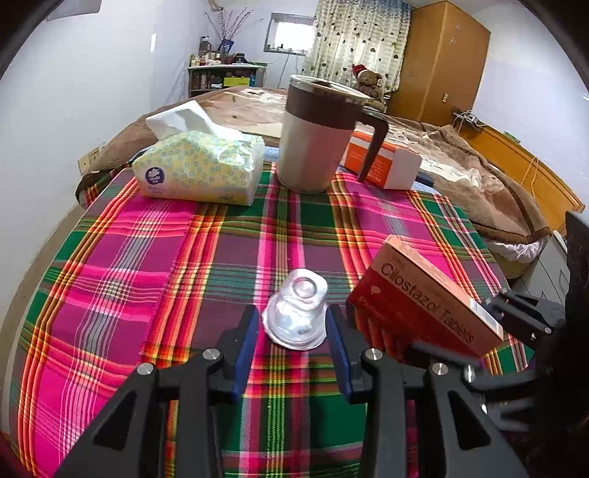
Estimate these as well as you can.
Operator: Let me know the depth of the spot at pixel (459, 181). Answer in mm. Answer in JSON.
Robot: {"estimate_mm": 667}
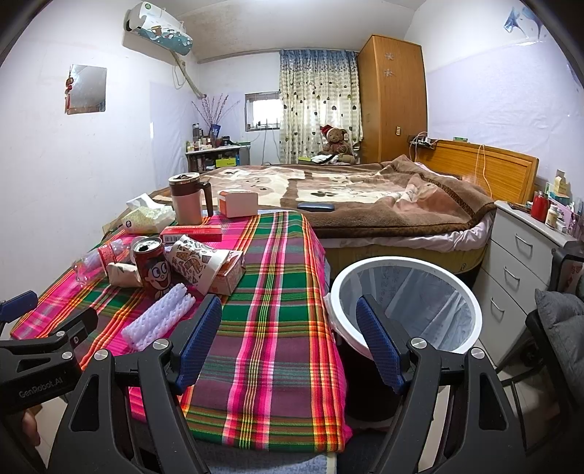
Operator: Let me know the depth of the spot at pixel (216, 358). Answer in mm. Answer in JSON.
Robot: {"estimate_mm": 207}
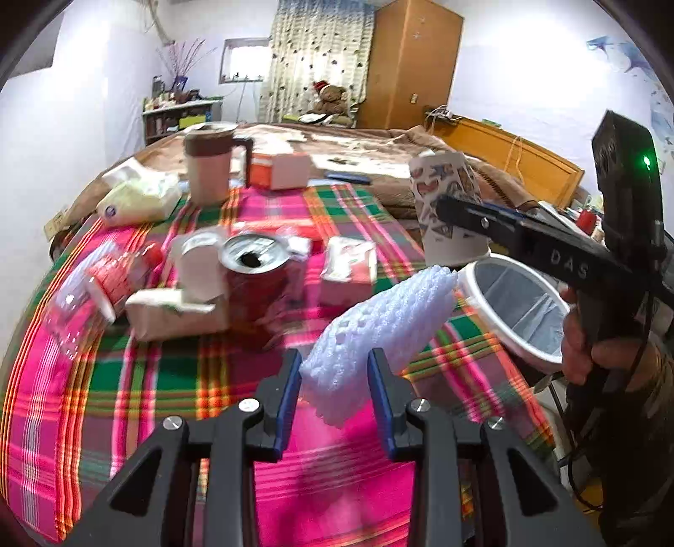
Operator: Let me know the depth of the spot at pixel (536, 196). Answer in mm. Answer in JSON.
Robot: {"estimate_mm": 998}
